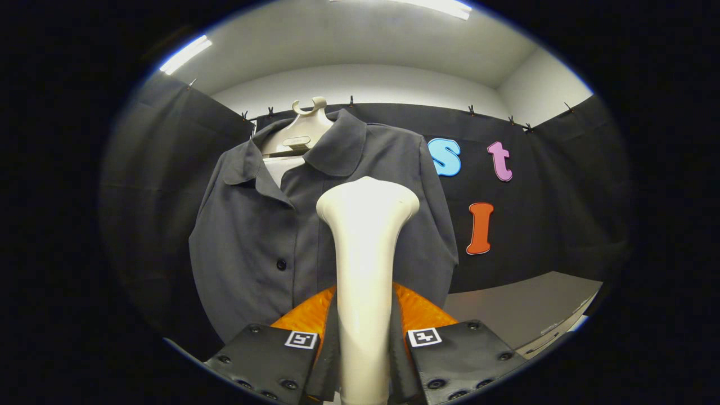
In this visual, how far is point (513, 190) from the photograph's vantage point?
858 millimetres

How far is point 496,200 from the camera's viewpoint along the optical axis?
86.8cm

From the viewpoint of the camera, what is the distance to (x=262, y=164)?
246 millimetres

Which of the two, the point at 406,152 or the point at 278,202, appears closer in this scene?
the point at 278,202

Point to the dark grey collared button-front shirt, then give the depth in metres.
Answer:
(264, 242), 0.221 metres

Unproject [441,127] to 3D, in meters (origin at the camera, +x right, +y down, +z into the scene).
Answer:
(0.465, -0.574, 0.946)

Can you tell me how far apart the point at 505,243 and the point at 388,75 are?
6.518 ft

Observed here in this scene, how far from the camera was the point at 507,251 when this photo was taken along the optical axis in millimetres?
837

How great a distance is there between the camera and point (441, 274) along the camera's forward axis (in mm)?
201

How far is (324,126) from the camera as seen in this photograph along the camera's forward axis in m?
0.286

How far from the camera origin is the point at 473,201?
884mm

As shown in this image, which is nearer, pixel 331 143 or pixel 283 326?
pixel 283 326

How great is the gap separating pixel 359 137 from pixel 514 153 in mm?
1222

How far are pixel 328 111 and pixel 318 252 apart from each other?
1.160 metres

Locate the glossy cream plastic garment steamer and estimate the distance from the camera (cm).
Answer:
[365, 270], 11.3 cm

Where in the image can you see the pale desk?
(523, 304)

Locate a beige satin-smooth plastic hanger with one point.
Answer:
[297, 131]

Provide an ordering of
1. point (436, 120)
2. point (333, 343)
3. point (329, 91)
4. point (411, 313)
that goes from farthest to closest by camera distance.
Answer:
point (329, 91) > point (436, 120) > point (411, 313) > point (333, 343)

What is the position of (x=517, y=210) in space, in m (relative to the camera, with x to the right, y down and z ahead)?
(0.936, 0.006, 0.845)

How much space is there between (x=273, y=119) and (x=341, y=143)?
1.184 metres

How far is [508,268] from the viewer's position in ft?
2.706
